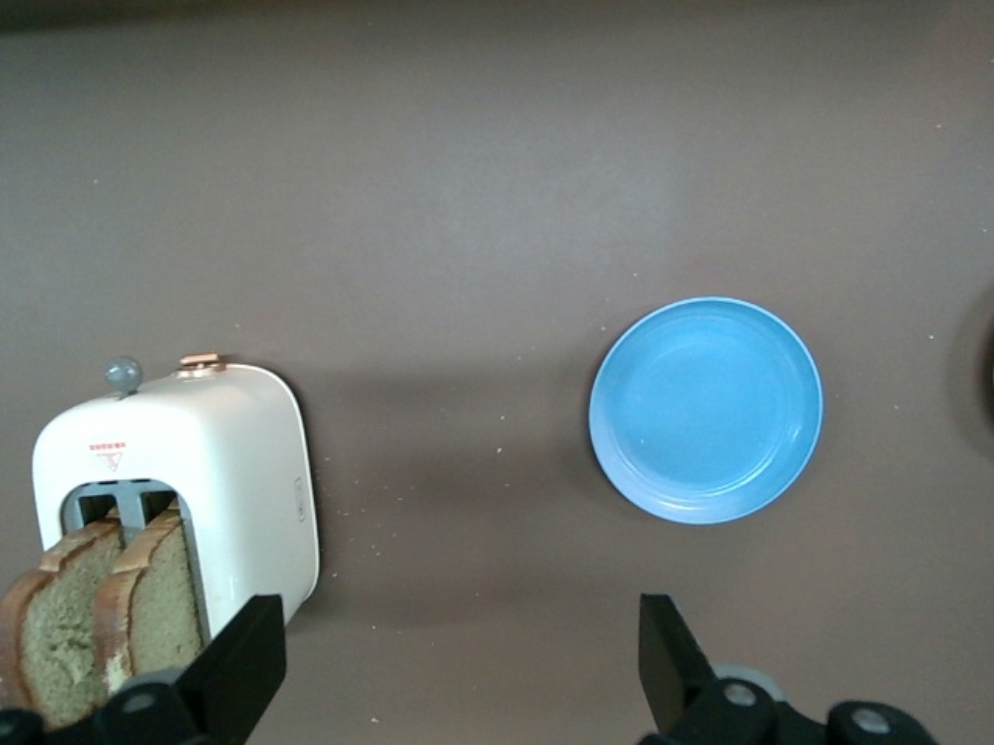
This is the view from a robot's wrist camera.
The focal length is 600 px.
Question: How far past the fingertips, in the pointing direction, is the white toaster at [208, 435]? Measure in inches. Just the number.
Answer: 9.1

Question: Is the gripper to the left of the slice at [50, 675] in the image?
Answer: No

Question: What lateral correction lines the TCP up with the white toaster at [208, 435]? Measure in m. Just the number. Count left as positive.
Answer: +0.183

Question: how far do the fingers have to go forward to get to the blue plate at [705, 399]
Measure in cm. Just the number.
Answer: 36.5

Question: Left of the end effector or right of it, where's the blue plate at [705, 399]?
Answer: right

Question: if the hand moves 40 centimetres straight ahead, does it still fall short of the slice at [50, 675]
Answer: No

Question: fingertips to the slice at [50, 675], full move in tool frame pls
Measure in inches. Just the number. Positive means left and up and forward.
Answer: (+9.9, -4.9, +6.7)

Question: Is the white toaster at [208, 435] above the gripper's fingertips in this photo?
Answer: Yes

